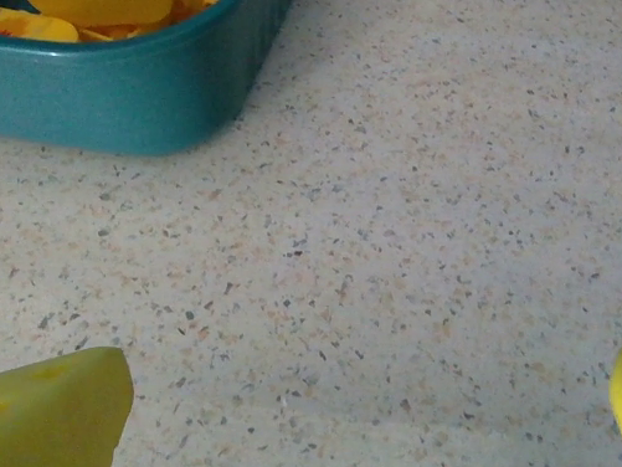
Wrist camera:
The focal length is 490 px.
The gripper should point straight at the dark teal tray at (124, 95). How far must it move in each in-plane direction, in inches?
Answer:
3.3 to the left / 1.1 up
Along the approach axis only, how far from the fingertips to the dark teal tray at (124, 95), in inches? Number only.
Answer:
3.7
